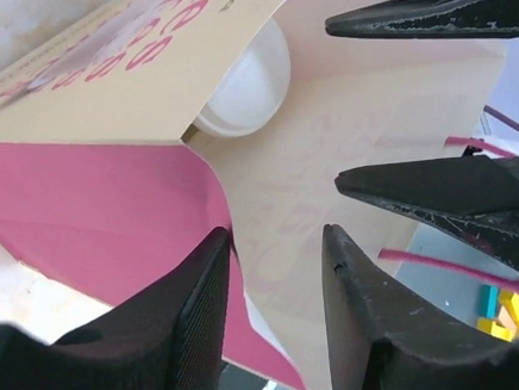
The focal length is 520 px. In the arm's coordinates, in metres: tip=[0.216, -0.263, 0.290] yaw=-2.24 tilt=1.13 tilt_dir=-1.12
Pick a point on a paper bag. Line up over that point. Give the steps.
Paper bag: pixel (58, 152)
Where the gripper would land: (4, 221)
Offset right in the image ≈ -0.042 m (measured parallel to the ground, though from here the point appears right of the landing spot)
Offset up in the image ≈ 0.027 m
Image right, in the arm's axes = (cos(yaw), sin(yaw)) = (cos(-2.24), sin(-2.24)) = (-0.620, -0.784)
Image up, in the arm's axes = (-sin(yaw), cos(yaw)) = (0.784, -0.620)
Move = offset right × image right + offset up × image up = -0.042 × (-0.620, -0.784) + 0.027 × (0.784, -0.620) = (0.047, 0.016) m
Target = tip + move = (0.216, -0.263) + (0.047, 0.016) = (0.263, -0.247) m
Length of the move = √(0.047² + 0.016²) = 0.050 m
Already lined up (within 0.02 m)? 0.050 ≥ 0.02, so no
